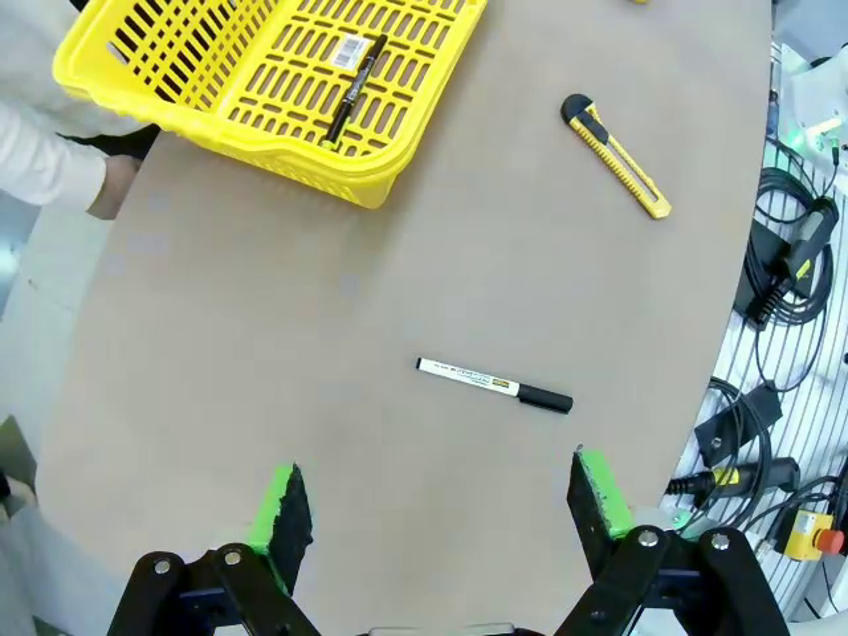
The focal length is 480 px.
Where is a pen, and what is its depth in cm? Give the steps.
Location: (534, 396)
Opposite edges: (418, 363), (571, 406)
Apparent size = sqrt((571 - 418)**2 + (406 - 363)**2) = 159 px
Actual size ~ 13.6 cm
Depth = focal length * actual size / apparent size = 480 * 13.6 / 159 = 41.1 cm
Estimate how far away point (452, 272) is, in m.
0.405
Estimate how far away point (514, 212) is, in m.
0.410
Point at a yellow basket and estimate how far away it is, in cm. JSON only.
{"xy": [243, 76], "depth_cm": 40.3}
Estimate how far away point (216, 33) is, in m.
0.343
